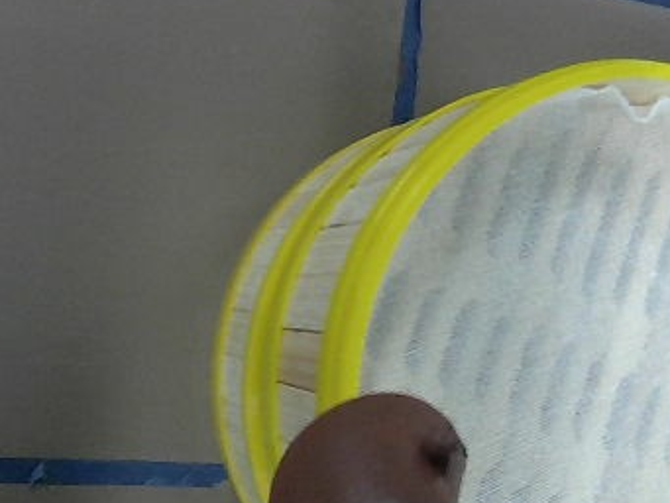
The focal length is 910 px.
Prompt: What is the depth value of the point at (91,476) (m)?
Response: 0.358 meters

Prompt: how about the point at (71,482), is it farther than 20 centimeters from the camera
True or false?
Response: true

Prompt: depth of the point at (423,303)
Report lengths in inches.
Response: 12.2 inches

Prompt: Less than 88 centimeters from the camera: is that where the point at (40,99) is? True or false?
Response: true

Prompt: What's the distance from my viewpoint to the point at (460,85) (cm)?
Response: 41.6 centimeters

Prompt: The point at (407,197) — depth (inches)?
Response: 10.5 inches

